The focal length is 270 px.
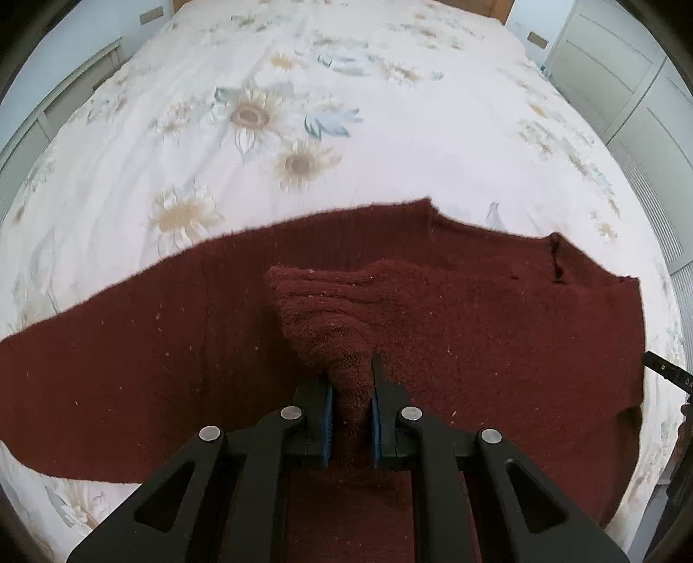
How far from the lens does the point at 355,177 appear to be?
0.19 metres

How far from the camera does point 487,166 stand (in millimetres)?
229

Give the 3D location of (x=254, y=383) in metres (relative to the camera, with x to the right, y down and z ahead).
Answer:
(-0.048, 0.046, 0.120)

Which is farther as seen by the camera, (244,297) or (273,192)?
(273,192)

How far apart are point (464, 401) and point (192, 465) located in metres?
0.12

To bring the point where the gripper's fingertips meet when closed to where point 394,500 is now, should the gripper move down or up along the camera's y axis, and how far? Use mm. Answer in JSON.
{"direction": "down", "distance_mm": 67}

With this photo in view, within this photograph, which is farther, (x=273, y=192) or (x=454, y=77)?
(x=454, y=77)

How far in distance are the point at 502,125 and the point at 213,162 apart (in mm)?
357

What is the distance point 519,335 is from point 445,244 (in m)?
0.07

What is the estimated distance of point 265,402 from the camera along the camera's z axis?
11.8cm

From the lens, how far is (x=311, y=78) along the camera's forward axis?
256 mm

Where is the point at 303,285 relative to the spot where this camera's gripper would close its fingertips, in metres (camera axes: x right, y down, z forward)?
(-0.023, -0.038, -0.003)

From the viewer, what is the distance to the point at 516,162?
0.24 m

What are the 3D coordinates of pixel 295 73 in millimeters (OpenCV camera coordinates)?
(-76, -287, 259)

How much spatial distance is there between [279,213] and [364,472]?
165mm

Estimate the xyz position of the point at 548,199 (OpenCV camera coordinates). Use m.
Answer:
(0.220, -0.104, 0.229)

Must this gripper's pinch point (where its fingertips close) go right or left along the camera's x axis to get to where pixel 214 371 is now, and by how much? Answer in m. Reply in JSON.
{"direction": "left", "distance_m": 0.071}

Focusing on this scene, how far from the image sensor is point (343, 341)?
0.11 m

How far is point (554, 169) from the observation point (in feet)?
0.84

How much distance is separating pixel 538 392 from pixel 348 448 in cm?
12.1

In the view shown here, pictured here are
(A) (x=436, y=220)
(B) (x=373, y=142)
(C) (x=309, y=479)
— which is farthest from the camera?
(B) (x=373, y=142)

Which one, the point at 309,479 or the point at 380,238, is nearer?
the point at 309,479

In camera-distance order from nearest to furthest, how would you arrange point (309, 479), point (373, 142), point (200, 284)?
point (309, 479)
point (200, 284)
point (373, 142)

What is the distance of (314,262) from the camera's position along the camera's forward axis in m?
0.14

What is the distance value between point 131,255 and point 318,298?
159 mm

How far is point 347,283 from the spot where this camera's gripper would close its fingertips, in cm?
3.9

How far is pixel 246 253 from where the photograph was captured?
0.14m
